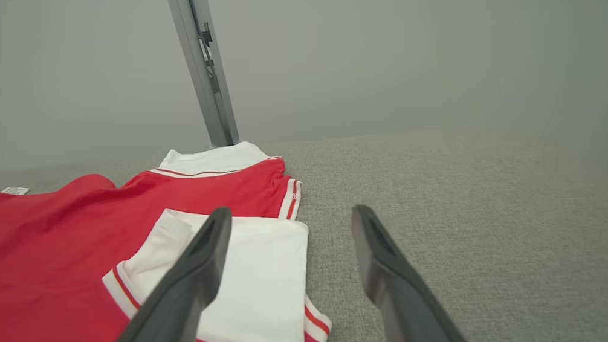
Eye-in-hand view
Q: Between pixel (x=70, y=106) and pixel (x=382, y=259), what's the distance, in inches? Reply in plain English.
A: They're about 33.0 inches apart.
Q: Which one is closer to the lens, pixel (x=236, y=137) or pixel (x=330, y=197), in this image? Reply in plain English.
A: I'd say pixel (x=330, y=197).
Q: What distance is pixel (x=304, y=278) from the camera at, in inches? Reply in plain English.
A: Around 7.4 inches.
